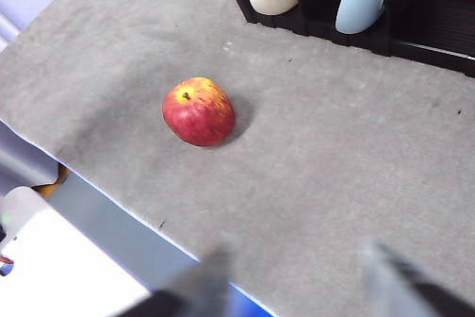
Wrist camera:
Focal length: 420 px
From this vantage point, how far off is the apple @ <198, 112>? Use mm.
447 mm
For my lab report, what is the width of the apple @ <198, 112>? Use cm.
7.7 cm
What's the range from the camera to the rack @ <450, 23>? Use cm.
47.2 cm
